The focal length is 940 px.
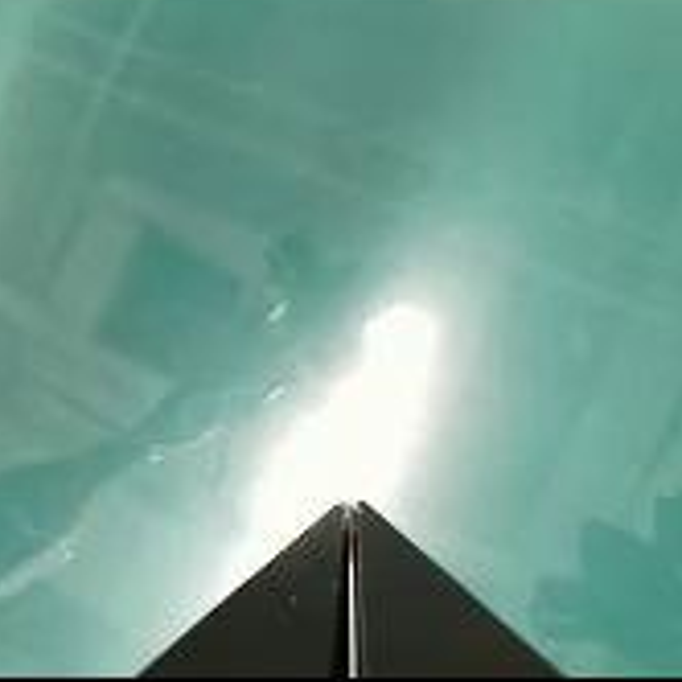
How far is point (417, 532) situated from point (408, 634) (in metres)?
0.245

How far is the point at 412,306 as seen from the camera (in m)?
0.369

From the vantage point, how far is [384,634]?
116mm

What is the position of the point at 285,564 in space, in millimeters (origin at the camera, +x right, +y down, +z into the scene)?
(-8, 33, 135)

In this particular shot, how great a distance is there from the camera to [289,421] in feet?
1.216

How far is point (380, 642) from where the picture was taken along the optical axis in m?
0.114

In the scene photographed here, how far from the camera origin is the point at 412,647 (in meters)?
0.110

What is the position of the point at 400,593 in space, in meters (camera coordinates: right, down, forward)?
(0.008, 0.034, 0.125)

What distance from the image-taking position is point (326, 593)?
12.7cm

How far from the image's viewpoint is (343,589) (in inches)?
5.44

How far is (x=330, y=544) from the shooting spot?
14.4 centimetres

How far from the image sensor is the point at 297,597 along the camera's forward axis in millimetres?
123

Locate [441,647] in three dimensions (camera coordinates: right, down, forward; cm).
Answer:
(1.2, 3.6, 10.9)
